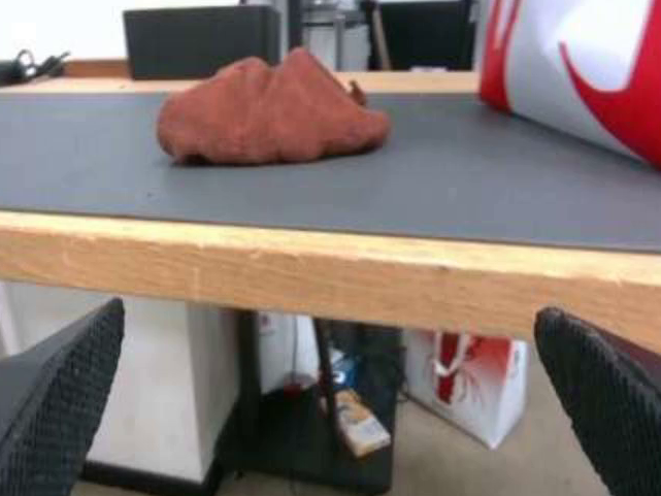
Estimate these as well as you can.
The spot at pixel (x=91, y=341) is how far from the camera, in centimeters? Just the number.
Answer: 9.5
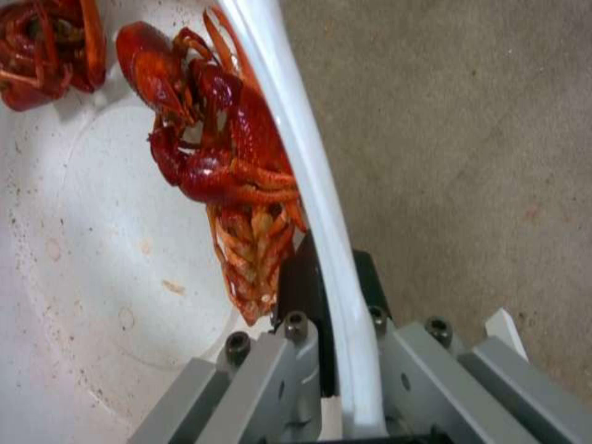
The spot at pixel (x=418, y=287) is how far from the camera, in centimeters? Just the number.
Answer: 69.4
